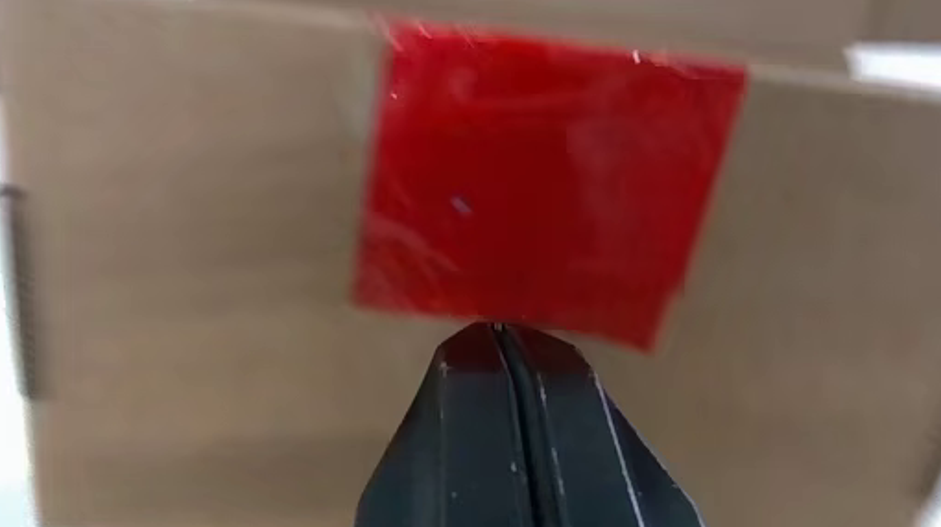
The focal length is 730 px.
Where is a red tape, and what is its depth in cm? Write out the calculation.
Position in the image: (541, 181)
Endpoints: (370, 159), (707, 210)
Span in the image = √((707 − 370)² + (210 − 159)²) = 341 px
Actual span ≈ 4.3 cm
Depth = focal length × actual span ÷ span in the image = 730 × 4.3 ÷ 341 = 9.2 cm
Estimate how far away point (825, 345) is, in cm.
9.9
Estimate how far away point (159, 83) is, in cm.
8.6
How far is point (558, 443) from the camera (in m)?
0.067
